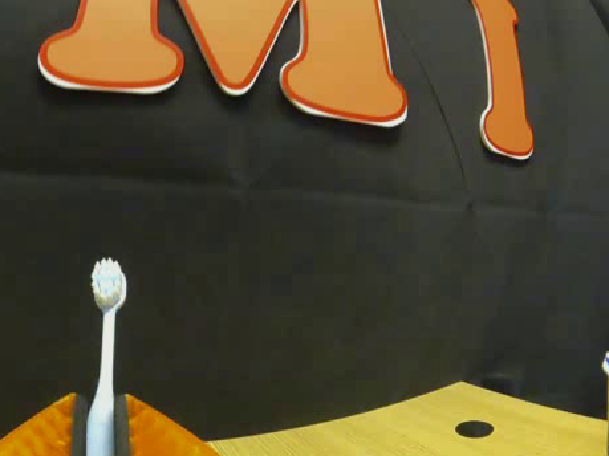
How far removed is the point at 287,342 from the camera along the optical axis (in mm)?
436

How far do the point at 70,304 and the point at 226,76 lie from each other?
0.906 feet

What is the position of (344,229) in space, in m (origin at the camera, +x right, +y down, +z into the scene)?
(0.043, 0.003, 0.452)

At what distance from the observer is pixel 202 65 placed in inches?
14.11

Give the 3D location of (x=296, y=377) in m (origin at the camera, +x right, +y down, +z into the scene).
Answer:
(0.005, 0.184, 0.453)

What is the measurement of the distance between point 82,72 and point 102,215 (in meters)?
0.145

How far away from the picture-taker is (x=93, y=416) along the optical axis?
0.111m

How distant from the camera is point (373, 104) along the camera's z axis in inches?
17.91

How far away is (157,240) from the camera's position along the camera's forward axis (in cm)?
35.4

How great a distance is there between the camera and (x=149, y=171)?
34.4 cm

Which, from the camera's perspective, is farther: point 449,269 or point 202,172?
point 449,269

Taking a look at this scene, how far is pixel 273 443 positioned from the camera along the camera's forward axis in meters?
0.445

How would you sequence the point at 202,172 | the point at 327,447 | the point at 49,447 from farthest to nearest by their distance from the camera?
the point at 327,447
the point at 202,172
the point at 49,447

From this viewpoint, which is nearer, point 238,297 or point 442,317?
point 238,297

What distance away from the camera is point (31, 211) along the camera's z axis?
29.6cm

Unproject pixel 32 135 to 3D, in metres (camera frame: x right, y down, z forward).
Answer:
(-0.219, -0.090, 0.290)

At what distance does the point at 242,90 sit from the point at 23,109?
0.201 meters

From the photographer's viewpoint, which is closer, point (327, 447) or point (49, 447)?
point (49, 447)

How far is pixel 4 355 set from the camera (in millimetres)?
296

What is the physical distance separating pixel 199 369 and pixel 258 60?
0.344m

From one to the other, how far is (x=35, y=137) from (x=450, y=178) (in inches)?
18.96

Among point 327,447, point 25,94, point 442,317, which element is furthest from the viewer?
point 442,317

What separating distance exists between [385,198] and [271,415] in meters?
0.296
